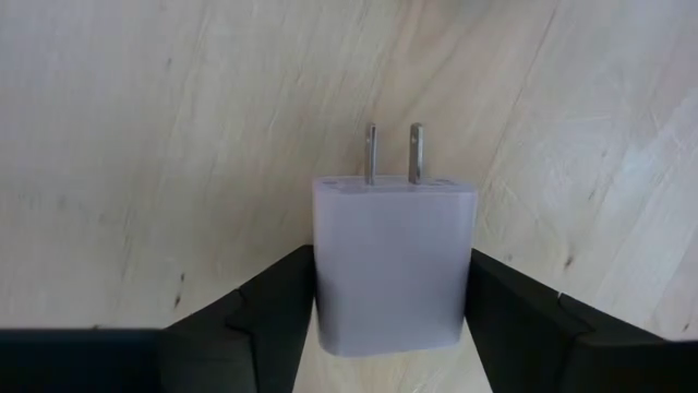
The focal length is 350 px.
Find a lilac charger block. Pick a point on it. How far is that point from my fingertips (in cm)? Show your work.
Where the fingertips would meet: pixel (384, 261), depth ≈ 11.0 cm
Lilac charger block: pixel (394, 224), depth ≈ 8.4 cm
Forward = object depth − fingertip depth = 8.4 − 11.0 = -2.6 cm
Right of the fingertips ≈ 0.0 cm
Down from the fingertips ≈ -1.3 cm
Distance = √(forward² + right² + down²) = √((-2.6)² + 0.0² + (-1.3)²) = 2.9 cm
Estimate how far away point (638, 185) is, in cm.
12.1
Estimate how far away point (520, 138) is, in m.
0.109
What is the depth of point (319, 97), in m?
0.096
